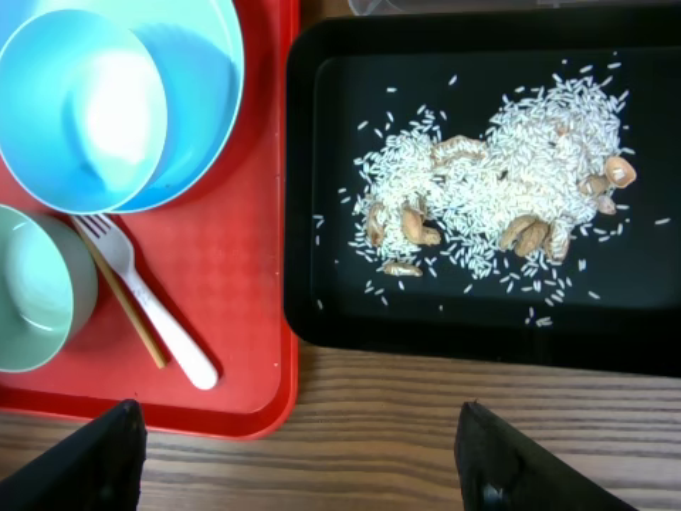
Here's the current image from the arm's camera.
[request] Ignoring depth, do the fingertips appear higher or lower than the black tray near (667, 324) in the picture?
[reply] lower
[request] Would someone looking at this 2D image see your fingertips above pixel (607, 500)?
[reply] yes
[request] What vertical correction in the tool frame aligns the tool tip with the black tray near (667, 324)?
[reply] 81 mm down
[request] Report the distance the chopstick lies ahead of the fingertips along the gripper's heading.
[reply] 227 mm
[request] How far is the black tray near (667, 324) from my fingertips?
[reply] 285 mm
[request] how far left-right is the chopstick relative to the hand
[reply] 141 mm to the left
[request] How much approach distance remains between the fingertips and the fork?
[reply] 235 mm
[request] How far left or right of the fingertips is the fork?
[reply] 141 mm to the left
